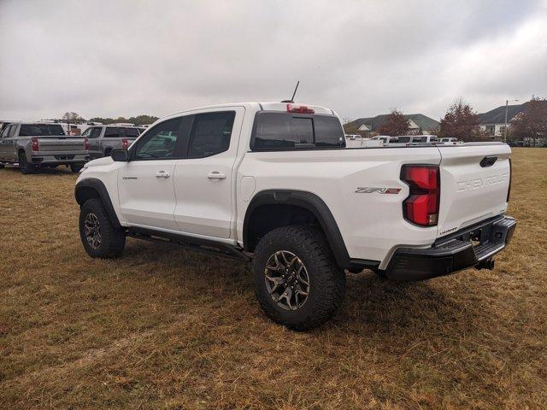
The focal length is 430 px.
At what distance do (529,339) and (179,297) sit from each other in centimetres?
305

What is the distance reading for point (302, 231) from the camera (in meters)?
3.37

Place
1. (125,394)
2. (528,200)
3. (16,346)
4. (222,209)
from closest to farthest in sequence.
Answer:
(125,394) < (16,346) < (222,209) < (528,200)

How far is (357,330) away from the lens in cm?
348

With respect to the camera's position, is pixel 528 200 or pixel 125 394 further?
pixel 528 200

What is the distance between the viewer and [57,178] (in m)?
14.0

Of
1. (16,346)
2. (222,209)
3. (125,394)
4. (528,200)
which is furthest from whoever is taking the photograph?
(528,200)

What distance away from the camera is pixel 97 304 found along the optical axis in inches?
158

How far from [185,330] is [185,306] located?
0.52 meters

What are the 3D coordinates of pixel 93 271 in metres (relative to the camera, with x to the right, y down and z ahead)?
(-2.11, 0.78, 5.00)

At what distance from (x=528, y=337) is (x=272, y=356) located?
2.04 metres

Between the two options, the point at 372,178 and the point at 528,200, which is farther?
the point at 528,200

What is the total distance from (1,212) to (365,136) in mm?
72177

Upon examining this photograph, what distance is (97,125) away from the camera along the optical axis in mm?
16641

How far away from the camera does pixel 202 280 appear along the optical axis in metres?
4.67

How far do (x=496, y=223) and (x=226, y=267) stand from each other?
9.64 ft

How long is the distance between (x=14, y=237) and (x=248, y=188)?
4828 mm

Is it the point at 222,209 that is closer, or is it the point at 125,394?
the point at 125,394

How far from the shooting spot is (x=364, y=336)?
3.38m

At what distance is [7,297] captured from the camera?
4160 millimetres

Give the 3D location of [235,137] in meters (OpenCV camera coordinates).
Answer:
(-0.35, -0.61, 3.89)

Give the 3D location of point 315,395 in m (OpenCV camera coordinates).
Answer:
(0.26, 1.18, 2.63)

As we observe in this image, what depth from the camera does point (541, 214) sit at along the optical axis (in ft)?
26.2
